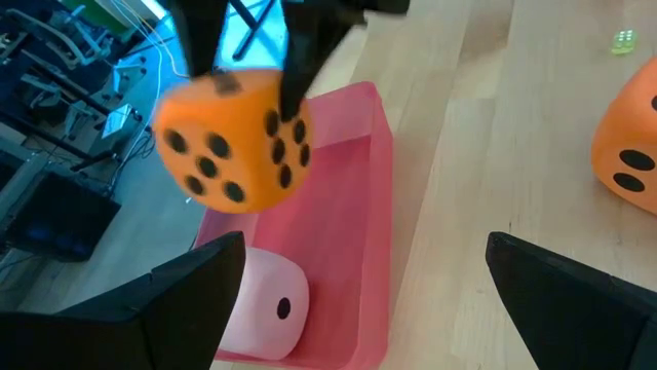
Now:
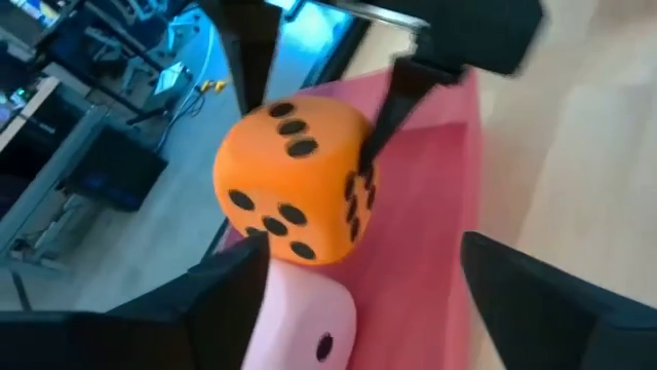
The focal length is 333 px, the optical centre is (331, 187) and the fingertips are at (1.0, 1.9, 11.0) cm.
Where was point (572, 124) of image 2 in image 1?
[449, 130]
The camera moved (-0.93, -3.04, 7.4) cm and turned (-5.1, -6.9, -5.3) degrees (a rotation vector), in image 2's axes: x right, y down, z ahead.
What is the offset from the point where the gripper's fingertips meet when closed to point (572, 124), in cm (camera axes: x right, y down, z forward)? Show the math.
Same point in image 1: (449, 130)
Lens distortion: small
Corrected for the turn = (449, 130) rotated by (5.1, 6.9, 5.3) degrees = (506, 109)
Shift in x = 506 - 572 = -66 px
Pixels from centre = 506 - 331 = 175 px
Depth = (focal length * move right - pixels from centre * move ahead) / shift = (333 * (-0.93) - 175 * 7.4) / (-66) = (-309.69 - 1295) / (-66) = -1604.69 / (-66) = 24.3 cm
Right of the camera ≈ 17.8 cm
Down from the camera ≈ -4.7 cm
From the fingertips = (right, down, depth) - fingertips = (17.8, -4.7, 24.3) - (1.0, 1.9, 11.0) = (16.8, -6.6, 13.3) cm
If I closed now, would that point be between the fingertips? no
